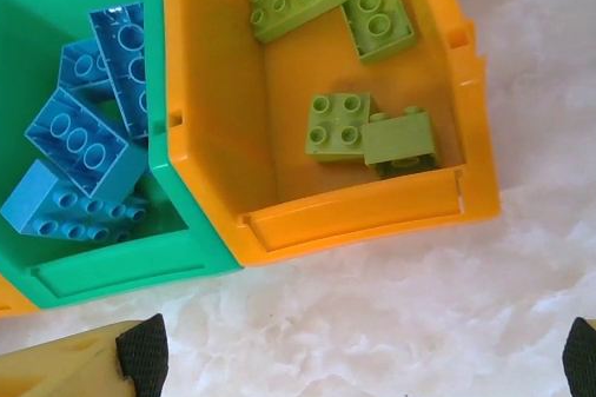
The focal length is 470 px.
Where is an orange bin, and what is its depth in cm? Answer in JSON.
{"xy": [238, 92], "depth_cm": 23.3}
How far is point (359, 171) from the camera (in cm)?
24.0
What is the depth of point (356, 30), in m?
0.250
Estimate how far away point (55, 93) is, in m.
0.240
